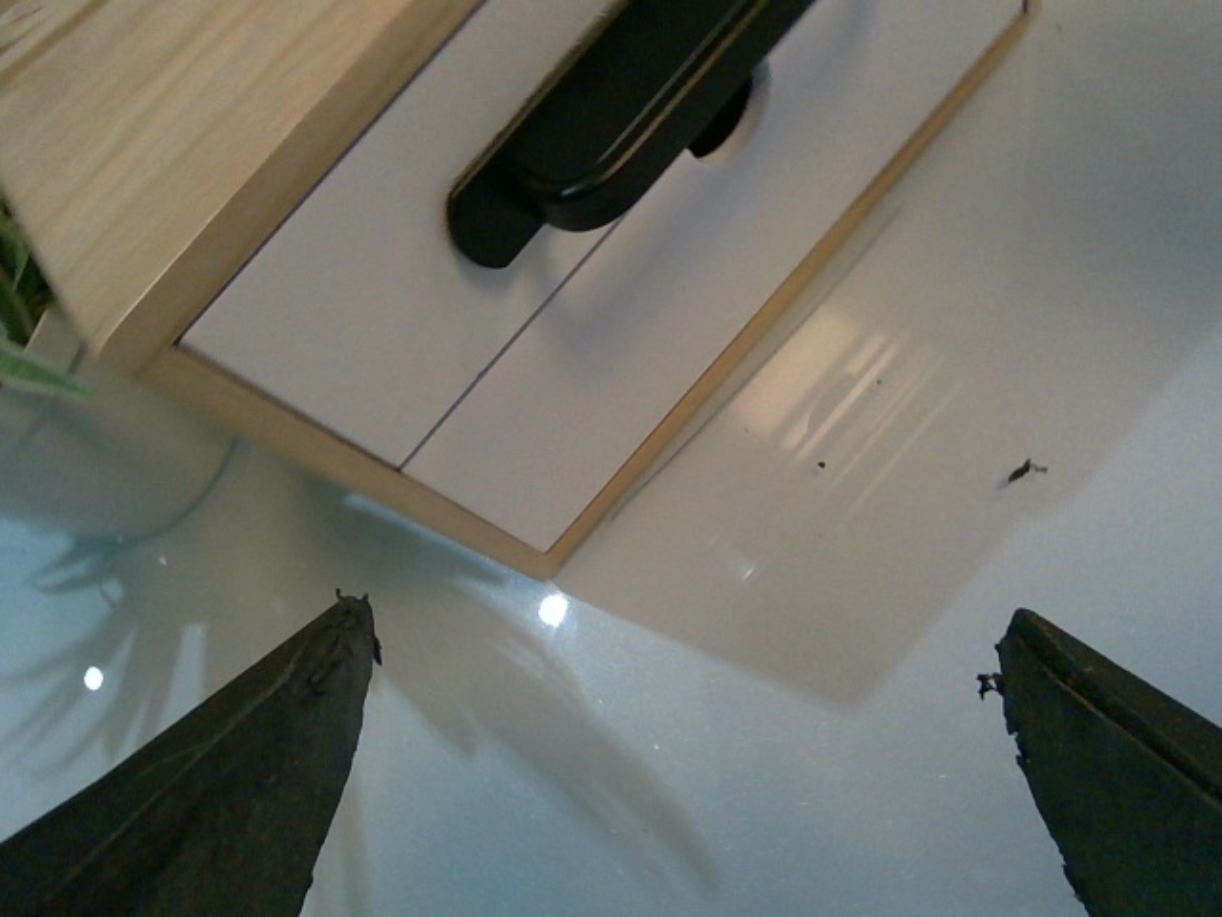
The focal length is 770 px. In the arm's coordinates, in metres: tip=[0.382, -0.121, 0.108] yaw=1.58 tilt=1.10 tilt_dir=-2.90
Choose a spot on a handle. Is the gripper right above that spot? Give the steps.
Handle: pixel (611, 115)
Going straight down, the gripper lands at: (866, 803)
Error right in the image ≈ -0.020 m
Error up in the image ≈ 0.145 m
Image right, in the arm's axes = (cos(yaw), sin(yaw)) = (cos(1.58), sin(1.58)) = (-0.009, 1.000)
Image up, in the arm's axes = (-sin(yaw), cos(yaw)) = (-1.000, -0.009)
Move = error right × image right + error up × image up = -0.020 × (-0.009, 1.000) + 0.145 × (-1.000, -0.009) = (-0.145, -0.021) m
Target = tip + move = (0.382, -0.121) + (-0.145, -0.021) = (0.237, -0.142) m
Distance to move = √((-0.145)² + (-0.021)²) = 0.147 m
Lined up (within 0.02 m)? 0.147 ≥ 0.02, so no
